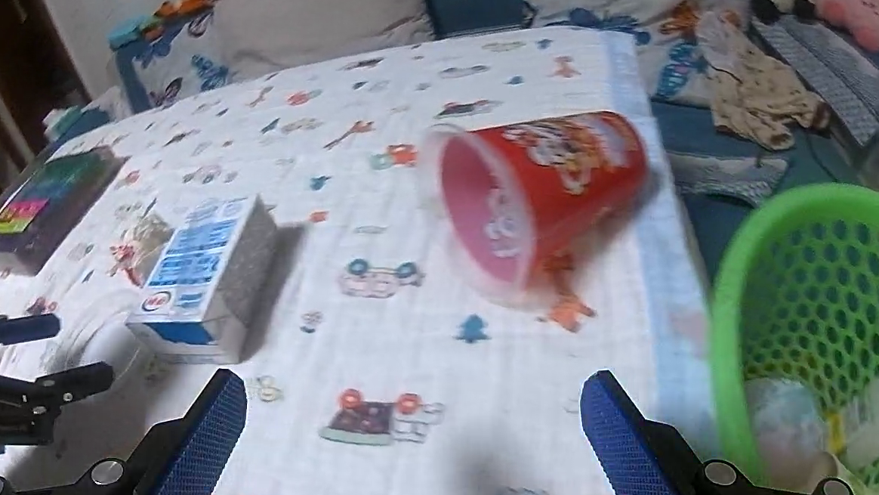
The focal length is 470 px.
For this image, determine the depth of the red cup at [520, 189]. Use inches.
7.6 in
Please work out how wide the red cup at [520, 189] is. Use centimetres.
7.0 cm
